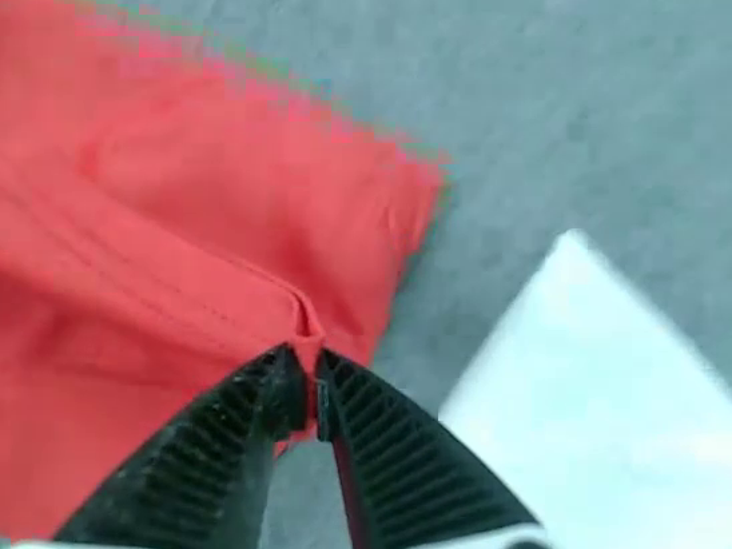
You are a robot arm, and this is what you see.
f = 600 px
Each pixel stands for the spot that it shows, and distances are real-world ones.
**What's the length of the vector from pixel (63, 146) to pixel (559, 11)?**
8.8 inches

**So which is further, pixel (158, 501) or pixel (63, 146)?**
pixel (63, 146)

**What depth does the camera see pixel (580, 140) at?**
11.5 inches

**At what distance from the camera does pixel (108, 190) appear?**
8.7 inches

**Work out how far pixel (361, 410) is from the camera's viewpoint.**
4.5 inches

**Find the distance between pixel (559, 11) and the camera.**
11.3 inches

